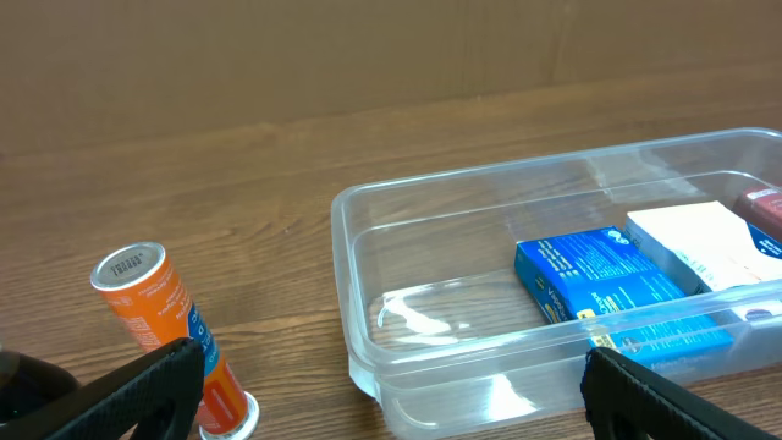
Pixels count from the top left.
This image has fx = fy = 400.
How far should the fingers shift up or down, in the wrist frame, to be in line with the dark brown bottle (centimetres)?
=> 8.2 cm down
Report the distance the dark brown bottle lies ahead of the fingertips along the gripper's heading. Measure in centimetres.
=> 6.5 cm
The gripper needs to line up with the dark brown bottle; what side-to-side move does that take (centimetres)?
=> 17.2 cm left
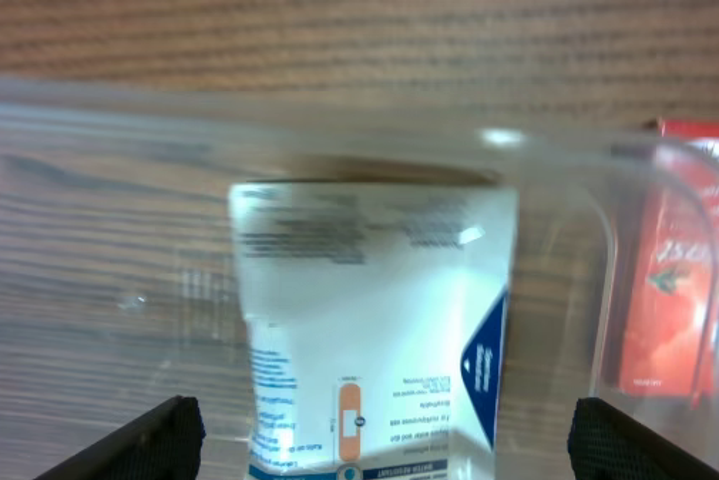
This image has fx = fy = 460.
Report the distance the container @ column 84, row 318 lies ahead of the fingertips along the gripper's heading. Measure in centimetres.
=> 8.5 cm
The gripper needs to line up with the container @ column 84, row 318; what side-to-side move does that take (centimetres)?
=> 11.9 cm left
